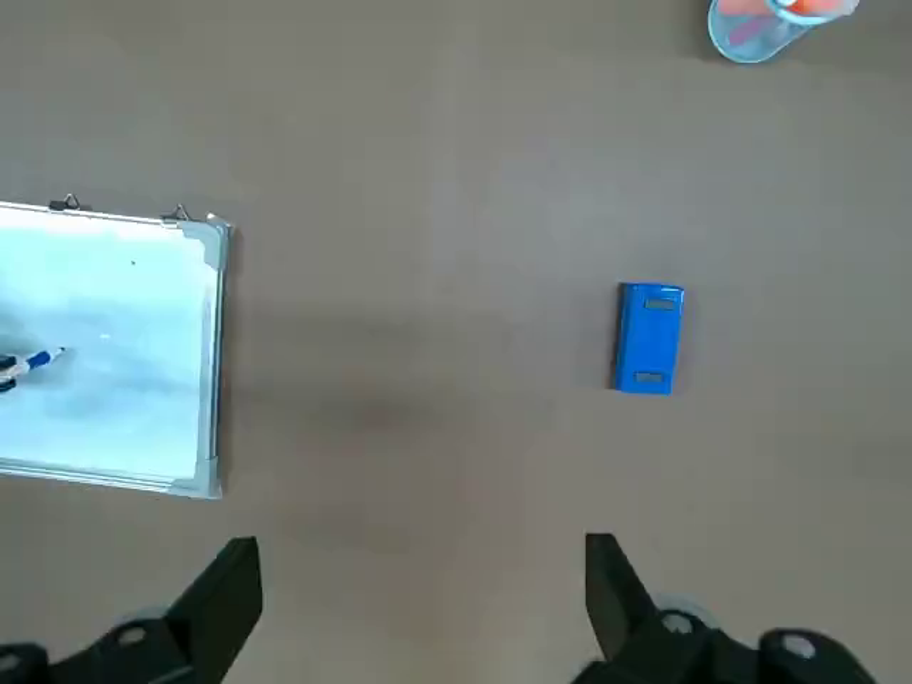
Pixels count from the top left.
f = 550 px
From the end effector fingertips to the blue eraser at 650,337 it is 43 centimeters.
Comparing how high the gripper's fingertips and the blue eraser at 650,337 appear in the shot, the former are lower.
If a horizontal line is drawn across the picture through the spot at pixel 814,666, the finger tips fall above it.
